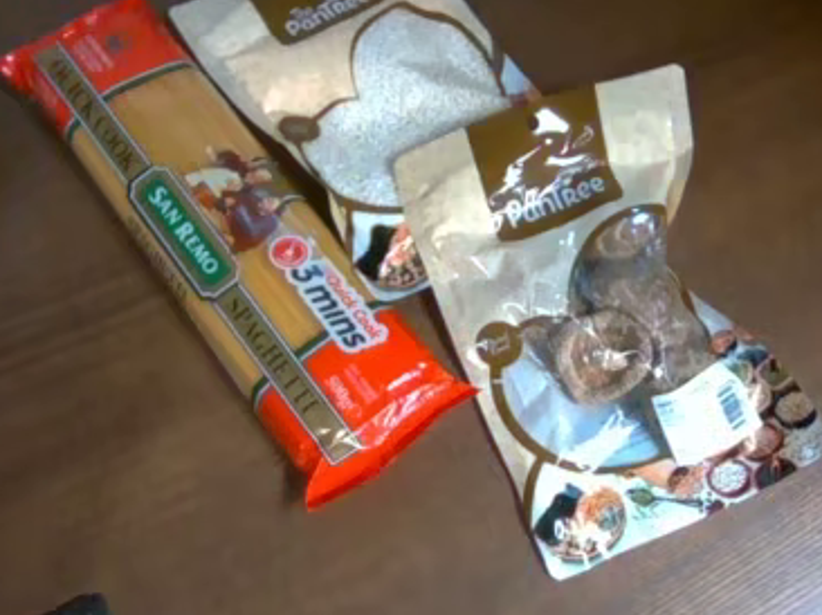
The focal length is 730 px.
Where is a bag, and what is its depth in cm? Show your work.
Position in the image: (650, 414)
Edge pixels: (526, 107), (696, 520)
Size in pixels = √((696 - 526)² + (520 - 107)²) = 447 px
True size ≈ 22.5 cm
Depth = focal length · true size / size in pixels = 730 · 22.5 / 447 = 36.7 cm
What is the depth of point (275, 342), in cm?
35.1
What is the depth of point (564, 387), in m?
0.372
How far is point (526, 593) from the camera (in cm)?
35.6
